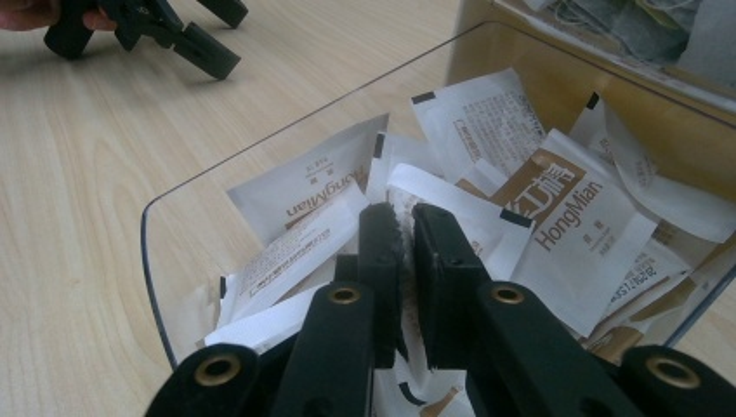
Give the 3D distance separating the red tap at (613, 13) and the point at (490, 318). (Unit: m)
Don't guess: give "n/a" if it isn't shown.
n/a
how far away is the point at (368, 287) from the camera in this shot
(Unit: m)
Approx. 0.074 m
